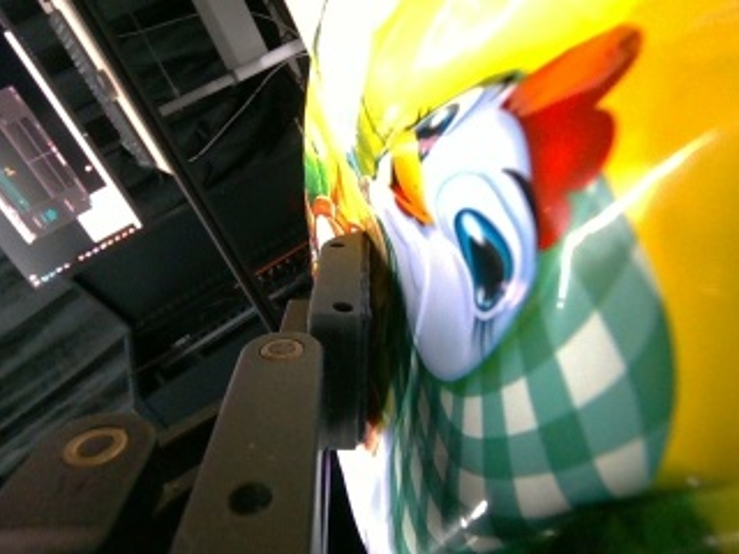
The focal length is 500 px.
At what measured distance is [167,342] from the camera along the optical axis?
2011mm

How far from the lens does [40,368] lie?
2043 mm

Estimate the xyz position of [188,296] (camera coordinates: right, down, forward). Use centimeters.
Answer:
(-72.1, 7.8, 200.7)

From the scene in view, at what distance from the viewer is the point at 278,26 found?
170.0 centimetres

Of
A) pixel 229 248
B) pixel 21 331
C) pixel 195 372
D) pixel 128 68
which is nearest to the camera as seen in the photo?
pixel 128 68

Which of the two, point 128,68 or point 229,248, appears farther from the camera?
point 229,248

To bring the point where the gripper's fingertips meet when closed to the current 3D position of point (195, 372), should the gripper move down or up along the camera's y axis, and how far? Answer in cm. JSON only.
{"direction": "down", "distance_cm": 29.5}

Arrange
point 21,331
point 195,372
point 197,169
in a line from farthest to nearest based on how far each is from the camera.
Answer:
point 21,331 → point 197,169 → point 195,372

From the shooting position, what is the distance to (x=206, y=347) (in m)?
1.930

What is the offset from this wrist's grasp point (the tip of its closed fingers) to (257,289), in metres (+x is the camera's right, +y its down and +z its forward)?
(-0.284, 0.029, 1.115)

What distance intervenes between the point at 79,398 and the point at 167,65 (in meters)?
1.405

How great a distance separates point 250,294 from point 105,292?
2.586ft

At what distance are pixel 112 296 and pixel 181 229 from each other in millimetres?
355

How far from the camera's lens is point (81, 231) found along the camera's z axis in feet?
5.042

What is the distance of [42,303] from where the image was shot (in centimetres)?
198.6

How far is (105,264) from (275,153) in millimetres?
699

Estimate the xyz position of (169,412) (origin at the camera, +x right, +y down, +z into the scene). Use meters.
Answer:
(-0.605, 0.409, 1.525)

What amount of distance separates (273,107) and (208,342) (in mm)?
934

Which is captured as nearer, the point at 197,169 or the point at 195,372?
the point at 195,372

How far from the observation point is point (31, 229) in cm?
149.0

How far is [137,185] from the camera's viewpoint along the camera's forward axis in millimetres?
1776

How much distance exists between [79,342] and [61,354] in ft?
0.269

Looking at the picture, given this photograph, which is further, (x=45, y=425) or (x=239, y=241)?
(x=45, y=425)

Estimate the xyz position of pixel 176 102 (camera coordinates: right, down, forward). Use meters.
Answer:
(-0.584, -0.528, 1.524)

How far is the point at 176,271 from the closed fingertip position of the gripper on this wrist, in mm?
1889

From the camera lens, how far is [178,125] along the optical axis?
70.53 inches
